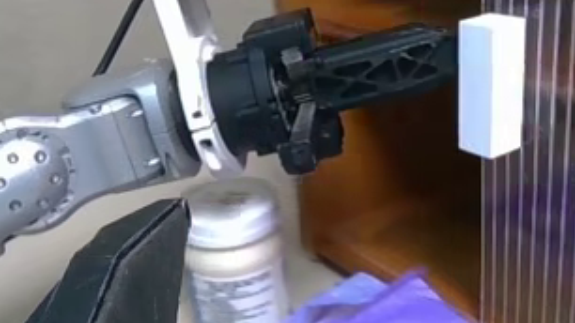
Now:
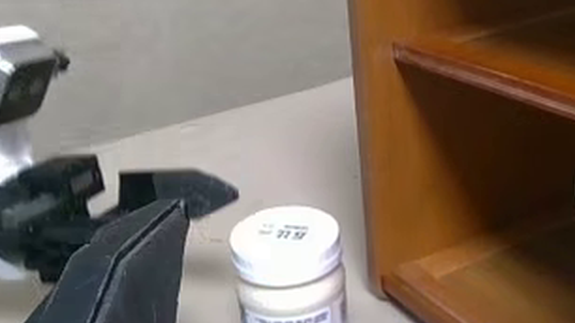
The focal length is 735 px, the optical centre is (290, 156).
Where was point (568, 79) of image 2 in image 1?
hidden
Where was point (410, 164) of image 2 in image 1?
hidden
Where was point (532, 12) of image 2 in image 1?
out of view
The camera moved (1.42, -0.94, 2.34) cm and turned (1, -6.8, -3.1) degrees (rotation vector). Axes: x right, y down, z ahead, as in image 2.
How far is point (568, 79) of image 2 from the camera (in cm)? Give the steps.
Same point in image 1: hidden, so can't triangulate
Depth ≈ 32.8 cm
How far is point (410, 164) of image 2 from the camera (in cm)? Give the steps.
Same point in image 1: hidden, so can't triangulate
Depth ≈ 44.4 cm
